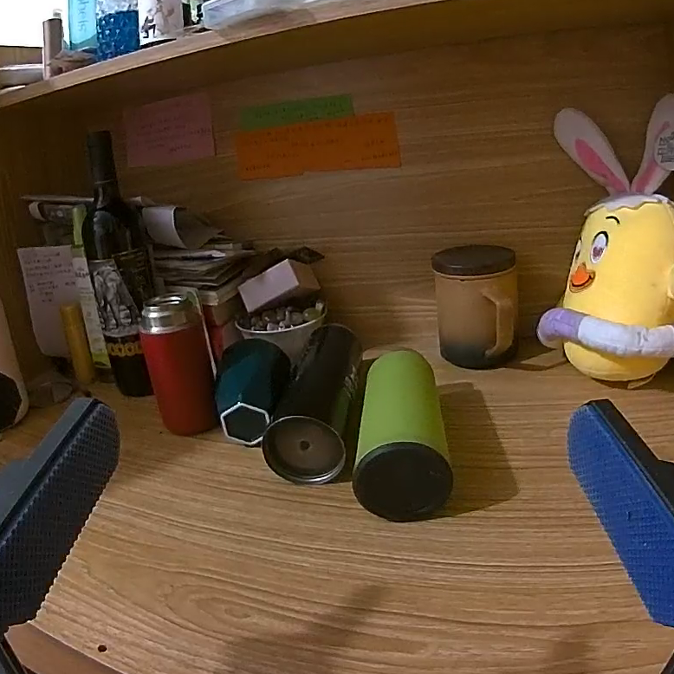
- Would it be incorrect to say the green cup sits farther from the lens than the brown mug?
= yes
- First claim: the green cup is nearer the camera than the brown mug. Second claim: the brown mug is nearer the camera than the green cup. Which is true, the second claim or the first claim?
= the first claim
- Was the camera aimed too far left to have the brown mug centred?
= yes
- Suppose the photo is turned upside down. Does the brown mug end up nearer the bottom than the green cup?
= yes
